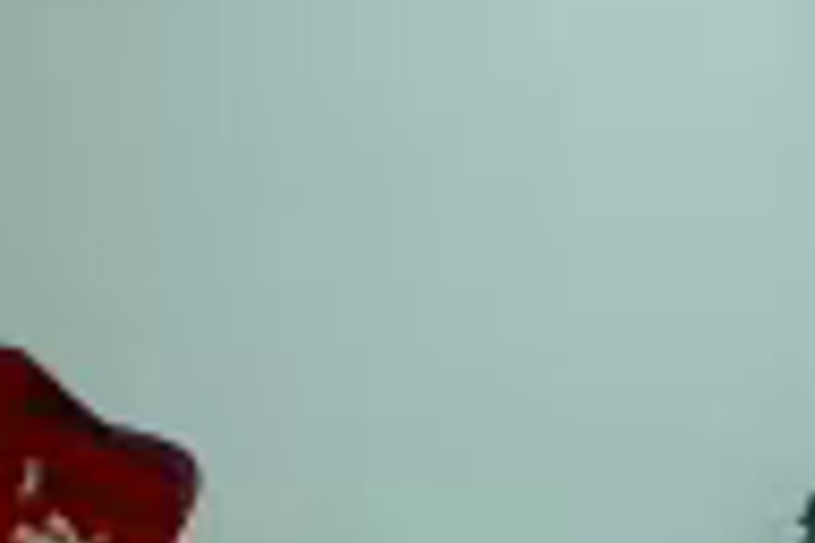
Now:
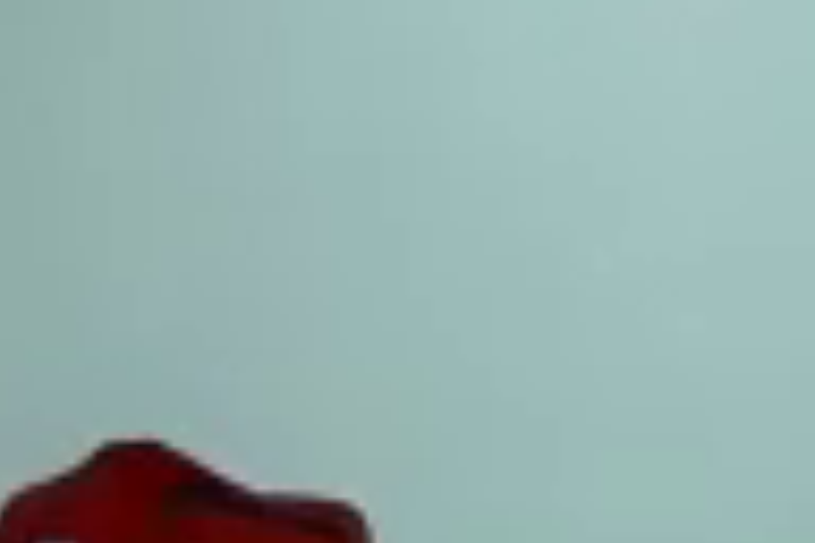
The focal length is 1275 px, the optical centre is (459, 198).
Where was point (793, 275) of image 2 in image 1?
[650, 338]
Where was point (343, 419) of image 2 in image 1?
[196, 368]
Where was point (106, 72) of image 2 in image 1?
out of view
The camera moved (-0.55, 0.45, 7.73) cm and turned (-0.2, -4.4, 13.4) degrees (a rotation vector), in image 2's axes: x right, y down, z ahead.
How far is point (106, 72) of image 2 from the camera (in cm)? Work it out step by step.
In image 1: out of view, so can't triangulate
Estimated depth ≈ 134.6 cm
